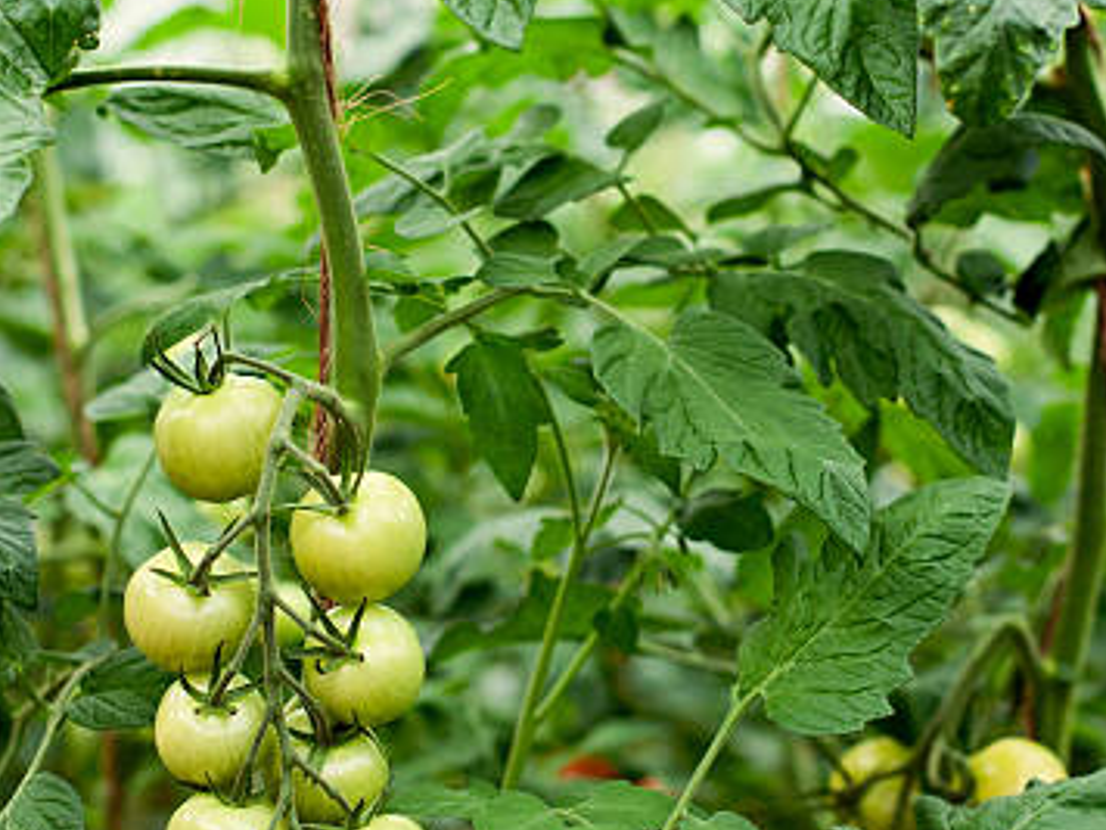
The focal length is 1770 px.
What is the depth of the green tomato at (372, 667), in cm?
56.7
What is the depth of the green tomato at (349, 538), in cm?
56.1
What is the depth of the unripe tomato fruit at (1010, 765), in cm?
86.1
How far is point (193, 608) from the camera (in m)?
0.56
